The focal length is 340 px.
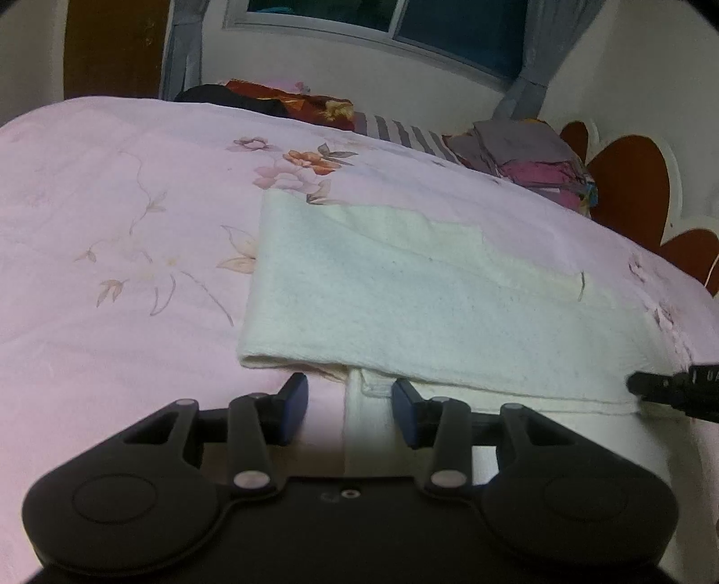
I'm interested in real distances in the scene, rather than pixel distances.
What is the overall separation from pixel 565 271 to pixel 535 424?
0.969 ft

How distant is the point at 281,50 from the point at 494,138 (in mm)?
1169

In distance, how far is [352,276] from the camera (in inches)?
7.67

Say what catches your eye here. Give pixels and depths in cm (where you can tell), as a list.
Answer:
- striped sheet (405,130): 148.0 cm
- pink floral bedspread (113,225): 18.2 cm
- white knitted garment (405,297): 19.9 cm
- dark garment (255,103): 87.0 cm
- headboard (629,180)

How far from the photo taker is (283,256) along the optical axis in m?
0.190

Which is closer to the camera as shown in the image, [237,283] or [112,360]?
[112,360]

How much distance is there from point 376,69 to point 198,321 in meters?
1.786

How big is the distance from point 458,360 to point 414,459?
0.064m

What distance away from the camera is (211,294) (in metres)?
0.169

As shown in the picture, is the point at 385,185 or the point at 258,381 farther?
the point at 385,185

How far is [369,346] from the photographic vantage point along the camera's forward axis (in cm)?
16.6

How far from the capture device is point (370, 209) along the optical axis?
269 mm

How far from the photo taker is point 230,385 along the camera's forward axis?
0.139 m

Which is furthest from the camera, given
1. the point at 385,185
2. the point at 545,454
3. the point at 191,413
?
the point at 385,185

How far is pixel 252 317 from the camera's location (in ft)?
0.529

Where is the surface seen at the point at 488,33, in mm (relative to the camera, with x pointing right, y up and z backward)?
(737, 1481, -1245)

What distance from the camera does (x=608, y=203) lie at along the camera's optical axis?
1.164m

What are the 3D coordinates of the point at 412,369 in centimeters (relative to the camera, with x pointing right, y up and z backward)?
(3.0, -3.1, -16.3)
